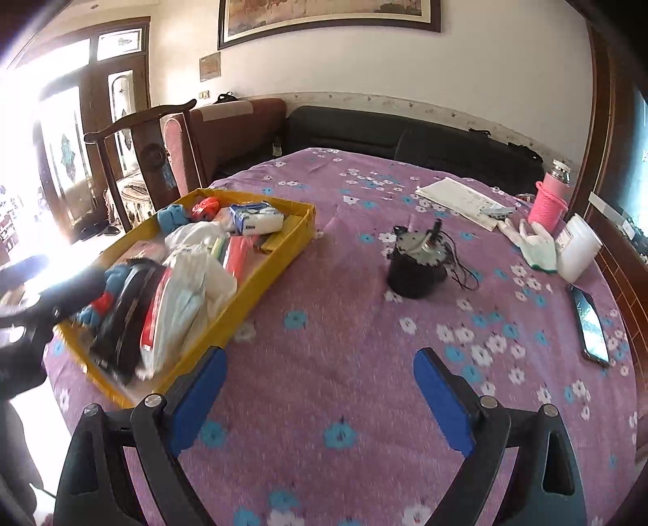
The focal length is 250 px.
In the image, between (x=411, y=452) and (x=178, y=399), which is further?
(x=411, y=452)

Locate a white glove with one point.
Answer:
[536,243]

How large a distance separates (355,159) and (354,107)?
46.92 inches

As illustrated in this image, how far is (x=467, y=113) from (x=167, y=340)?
184.8cm

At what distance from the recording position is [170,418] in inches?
2.32

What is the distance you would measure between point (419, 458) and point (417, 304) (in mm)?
159

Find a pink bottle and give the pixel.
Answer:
(549,202)

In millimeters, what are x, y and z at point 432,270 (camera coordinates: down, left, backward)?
(-9, -112, -231)

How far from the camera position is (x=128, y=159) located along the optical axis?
213.1 centimetres

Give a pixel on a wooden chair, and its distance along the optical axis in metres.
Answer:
(154, 158), 0.664 metres

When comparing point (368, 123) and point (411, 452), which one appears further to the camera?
point (368, 123)

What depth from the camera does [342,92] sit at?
142.4 cm

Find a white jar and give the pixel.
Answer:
[577,251]

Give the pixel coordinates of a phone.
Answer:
(588, 324)

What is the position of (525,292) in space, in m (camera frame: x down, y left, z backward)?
(0.019, -0.292, -0.265)

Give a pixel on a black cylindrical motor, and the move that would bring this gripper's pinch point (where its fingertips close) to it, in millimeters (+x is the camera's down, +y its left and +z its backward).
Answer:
(417, 262), offset (-53, -94, -101)

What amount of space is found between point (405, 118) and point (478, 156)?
0.519m

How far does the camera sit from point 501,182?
1.121 meters

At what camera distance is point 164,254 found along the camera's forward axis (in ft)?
0.906

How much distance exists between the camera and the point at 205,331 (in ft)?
0.559

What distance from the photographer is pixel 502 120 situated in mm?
1036

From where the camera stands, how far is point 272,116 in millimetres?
1526

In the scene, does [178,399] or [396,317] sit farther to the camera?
[396,317]
